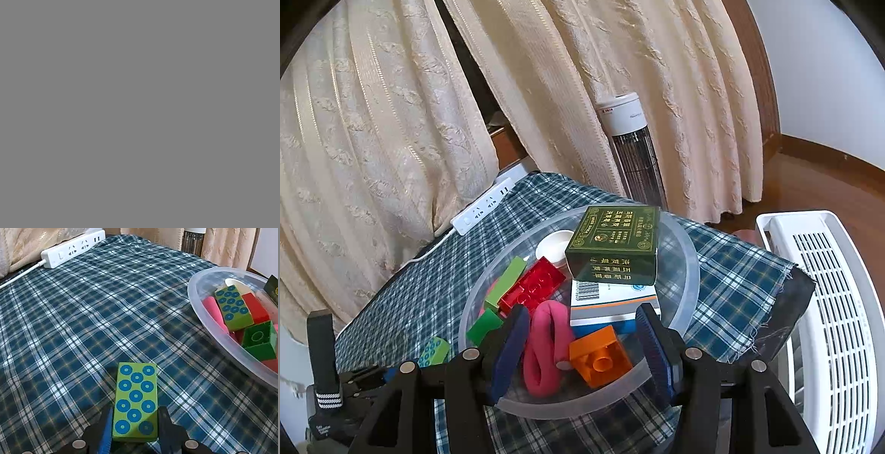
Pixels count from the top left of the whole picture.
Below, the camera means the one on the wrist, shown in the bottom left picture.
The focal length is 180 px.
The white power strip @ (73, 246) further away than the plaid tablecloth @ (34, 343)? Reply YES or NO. YES.
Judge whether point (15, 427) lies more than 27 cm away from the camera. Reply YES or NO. NO.
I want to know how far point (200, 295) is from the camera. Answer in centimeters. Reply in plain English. The camera sees point (200, 295) at a depth of 21.0 cm.
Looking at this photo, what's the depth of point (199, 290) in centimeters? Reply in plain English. By my estimate, point (199, 290) is 20.8 cm from the camera.
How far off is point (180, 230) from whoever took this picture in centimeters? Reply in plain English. In camera coordinates, point (180, 230) has a depth of 47.8 cm.
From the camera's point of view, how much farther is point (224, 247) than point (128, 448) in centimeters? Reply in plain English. The additional distance from the camera to point (224, 247), beyond point (128, 448), is 85.9 cm.
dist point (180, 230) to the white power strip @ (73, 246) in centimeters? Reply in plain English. A string stretched from point (180, 230) to the white power strip @ (73, 246) would measure 33.7 cm.
